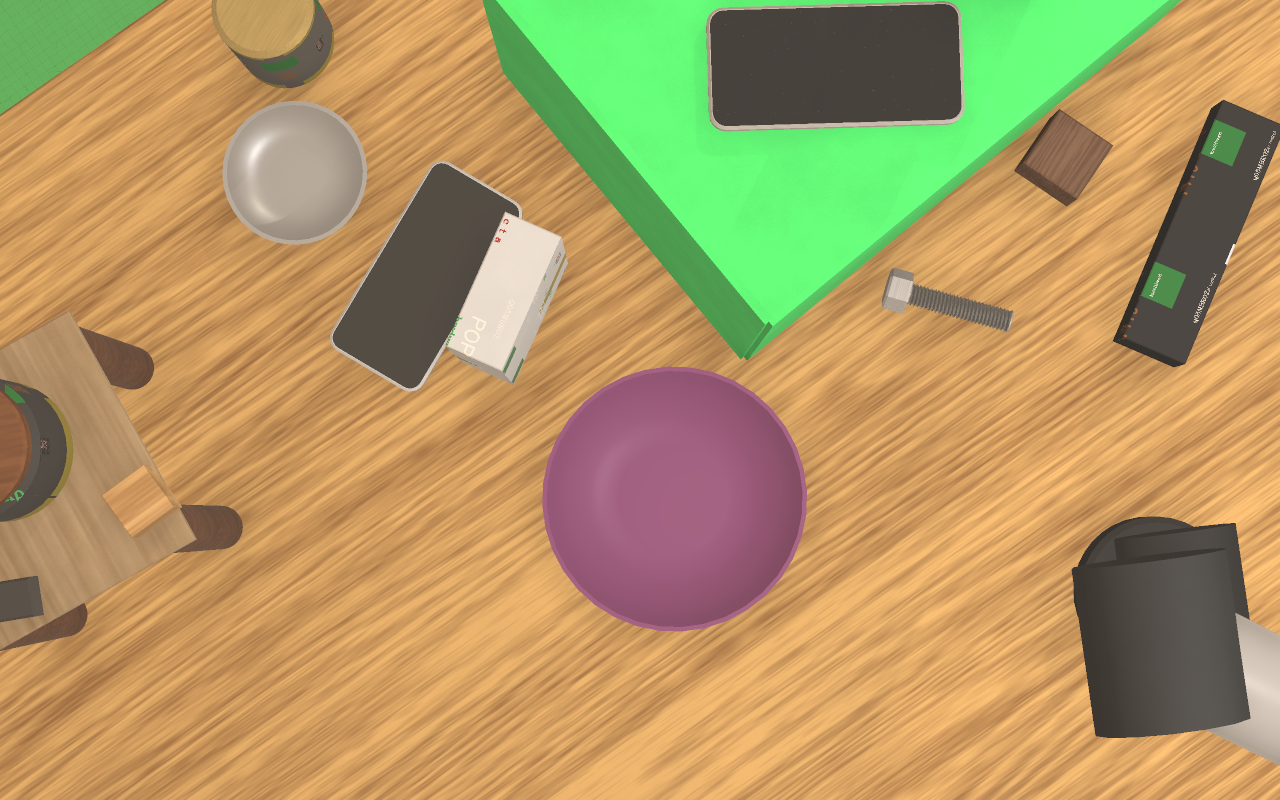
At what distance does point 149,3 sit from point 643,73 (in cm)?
129.6

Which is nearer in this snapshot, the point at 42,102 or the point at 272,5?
the point at 272,5

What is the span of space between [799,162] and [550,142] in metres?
0.35

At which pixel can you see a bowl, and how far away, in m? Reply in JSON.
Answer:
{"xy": [294, 172], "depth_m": 1.752}

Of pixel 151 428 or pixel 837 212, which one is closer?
pixel 837 212

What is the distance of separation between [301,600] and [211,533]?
142mm

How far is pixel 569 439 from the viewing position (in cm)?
171.8

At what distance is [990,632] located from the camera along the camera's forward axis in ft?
5.72

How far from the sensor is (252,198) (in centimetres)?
174.8

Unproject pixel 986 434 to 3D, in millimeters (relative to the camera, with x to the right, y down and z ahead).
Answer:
(237, 24, 1750)

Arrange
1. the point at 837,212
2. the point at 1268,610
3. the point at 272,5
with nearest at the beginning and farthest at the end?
1. the point at 837,212
2. the point at 272,5
3. the point at 1268,610

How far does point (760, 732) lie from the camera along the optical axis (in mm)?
1740

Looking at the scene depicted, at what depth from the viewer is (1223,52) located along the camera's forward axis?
1762 mm

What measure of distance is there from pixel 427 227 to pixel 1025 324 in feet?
1.36

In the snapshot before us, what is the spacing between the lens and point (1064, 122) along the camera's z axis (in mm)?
1716

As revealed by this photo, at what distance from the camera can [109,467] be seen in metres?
1.52

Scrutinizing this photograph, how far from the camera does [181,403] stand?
1.75m

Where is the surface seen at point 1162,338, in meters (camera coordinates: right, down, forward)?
(0.351, -0.041, 1.715)
